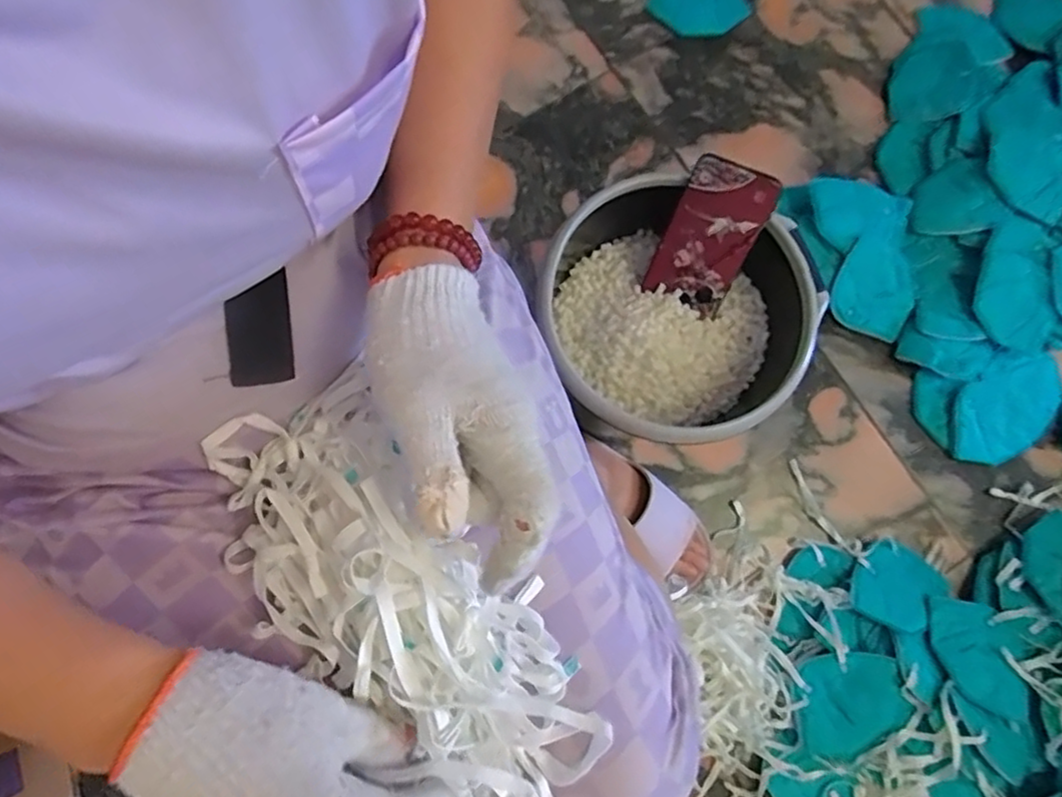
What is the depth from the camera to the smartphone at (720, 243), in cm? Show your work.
Edge pixels: (748, 167), (686, 302)
True size across the line of sight ≈ 13.9 cm
Size in the image = √((748 − 686)² + (302 − 167)²) = 149 px
Focal length ≈ 630 px
Depth = focal length × true size ÷ size in the image = 630 × 13.9 ÷ 149 = 58.8 cm
